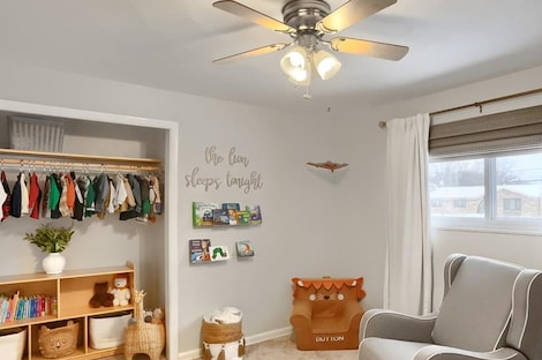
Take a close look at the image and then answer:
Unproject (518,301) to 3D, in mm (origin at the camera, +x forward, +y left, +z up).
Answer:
(1898, -1349, -663)

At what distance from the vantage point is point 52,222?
3313 millimetres

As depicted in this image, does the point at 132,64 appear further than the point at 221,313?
No

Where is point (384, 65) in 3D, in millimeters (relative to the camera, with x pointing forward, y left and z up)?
(2493, -776, 778)

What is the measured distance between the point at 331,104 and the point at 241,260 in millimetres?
1706

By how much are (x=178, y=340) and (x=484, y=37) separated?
3133 mm

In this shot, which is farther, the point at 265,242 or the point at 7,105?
the point at 265,242

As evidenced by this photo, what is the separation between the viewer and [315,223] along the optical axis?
153 inches

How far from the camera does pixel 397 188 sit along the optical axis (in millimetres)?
3230

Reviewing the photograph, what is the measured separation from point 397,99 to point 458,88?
0.55 m

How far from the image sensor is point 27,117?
297 centimetres

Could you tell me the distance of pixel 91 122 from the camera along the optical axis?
136 inches

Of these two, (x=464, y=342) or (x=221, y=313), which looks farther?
(x=221, y=313)

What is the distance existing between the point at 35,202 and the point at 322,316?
8.66 ft

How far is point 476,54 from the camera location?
2276 millimetres

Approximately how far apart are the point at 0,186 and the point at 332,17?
2.69m

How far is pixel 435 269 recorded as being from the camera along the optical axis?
3009mm

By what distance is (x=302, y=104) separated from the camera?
3.52m

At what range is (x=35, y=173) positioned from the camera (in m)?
3.06

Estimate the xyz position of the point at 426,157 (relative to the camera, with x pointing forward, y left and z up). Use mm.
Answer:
(3048, -1316, 189)

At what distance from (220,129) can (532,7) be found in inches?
95.9

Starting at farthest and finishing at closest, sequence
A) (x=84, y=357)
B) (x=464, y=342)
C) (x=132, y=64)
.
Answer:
(x=84, y=357), (x=132, y=64), (x=464, y=342)

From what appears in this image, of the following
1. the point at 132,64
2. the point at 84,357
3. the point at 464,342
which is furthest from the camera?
the point at 84,357
